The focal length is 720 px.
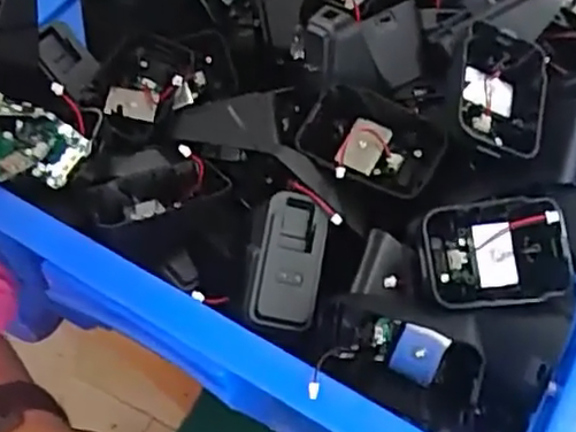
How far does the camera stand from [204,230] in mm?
366

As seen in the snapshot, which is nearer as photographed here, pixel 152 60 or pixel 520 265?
pixel 520 265

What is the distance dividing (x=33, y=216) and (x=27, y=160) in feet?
0.105

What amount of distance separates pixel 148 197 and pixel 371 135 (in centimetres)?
11.9

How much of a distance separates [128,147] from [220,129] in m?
0.051

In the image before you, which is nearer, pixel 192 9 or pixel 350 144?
pixel 350 144

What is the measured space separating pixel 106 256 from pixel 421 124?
163 mm

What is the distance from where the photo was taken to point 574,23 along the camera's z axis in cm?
41.6

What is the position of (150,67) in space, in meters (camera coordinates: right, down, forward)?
(-0.081, -0.087, 0.423)

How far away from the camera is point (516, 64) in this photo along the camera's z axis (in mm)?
352

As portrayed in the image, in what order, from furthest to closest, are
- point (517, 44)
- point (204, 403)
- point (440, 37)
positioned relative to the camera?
point (204, 403) → point (440, 37) → point (517, 44)

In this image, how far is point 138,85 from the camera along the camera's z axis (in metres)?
0.415

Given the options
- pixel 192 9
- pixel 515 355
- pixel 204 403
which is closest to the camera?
pixel 515 355

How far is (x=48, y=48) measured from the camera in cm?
43.5

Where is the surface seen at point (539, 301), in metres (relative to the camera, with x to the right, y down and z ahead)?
(0.110, 0.037, 0.313)

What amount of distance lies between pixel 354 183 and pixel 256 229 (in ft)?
0.173

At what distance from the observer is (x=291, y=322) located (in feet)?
1.064

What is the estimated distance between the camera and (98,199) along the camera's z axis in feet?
1.214

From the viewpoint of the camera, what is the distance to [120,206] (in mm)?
371

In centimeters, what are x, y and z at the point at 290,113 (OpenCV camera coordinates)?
(0.1, -6.4, 44.6)

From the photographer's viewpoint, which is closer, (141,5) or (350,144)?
(350,144)

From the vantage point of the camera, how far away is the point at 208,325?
30.5cm

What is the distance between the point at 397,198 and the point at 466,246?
0.041 meters
